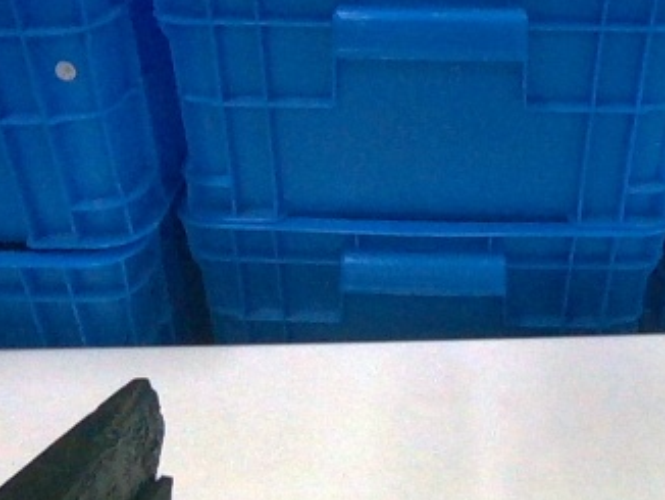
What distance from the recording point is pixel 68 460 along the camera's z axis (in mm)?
87

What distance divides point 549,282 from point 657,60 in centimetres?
15.9

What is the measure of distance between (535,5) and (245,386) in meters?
0.263

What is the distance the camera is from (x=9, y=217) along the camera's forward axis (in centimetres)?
49.9

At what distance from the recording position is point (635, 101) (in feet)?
1.478

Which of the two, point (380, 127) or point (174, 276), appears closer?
point (380, 127)

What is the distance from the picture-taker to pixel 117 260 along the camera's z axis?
49.4 cm

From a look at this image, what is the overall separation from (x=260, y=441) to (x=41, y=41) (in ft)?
0.762

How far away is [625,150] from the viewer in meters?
0.471

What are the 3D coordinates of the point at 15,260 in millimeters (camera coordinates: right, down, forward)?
(-182, 6, 506)

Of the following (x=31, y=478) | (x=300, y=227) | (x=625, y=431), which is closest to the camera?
(x=31, y=478)

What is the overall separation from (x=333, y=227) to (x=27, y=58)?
0.192m

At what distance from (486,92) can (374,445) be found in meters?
0.201

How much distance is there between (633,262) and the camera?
0.510 meters

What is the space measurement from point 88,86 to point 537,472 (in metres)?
0.304

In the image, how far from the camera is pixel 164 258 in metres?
0.539

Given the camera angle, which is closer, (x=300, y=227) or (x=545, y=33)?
(x=545, y=33)

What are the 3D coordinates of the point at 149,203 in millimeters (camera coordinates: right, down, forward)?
(-107, -28, 508)

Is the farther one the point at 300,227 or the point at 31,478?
the point at 300,227

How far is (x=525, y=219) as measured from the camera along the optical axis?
0.504m

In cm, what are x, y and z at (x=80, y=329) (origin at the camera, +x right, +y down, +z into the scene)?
(-15.1, 4.8, 52.8)

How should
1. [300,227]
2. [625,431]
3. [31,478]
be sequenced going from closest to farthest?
[31,478]
[625,431]
[300,227]

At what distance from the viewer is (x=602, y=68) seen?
0.442 meters
